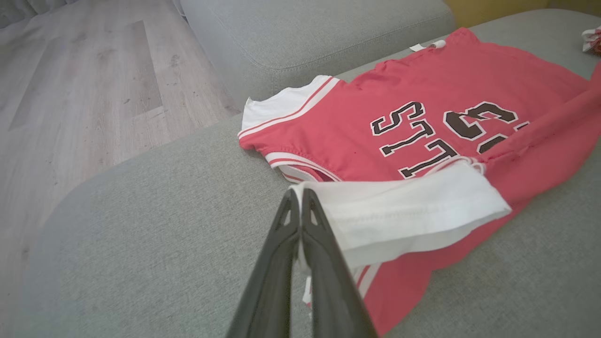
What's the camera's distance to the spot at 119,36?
About 146.0 cm from the camera.
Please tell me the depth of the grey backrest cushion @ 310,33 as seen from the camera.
Its depth is about 46.7 cm.
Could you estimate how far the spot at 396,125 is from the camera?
Estimated at 24.8 cm.
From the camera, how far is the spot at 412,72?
It's about 30.1 cm away.
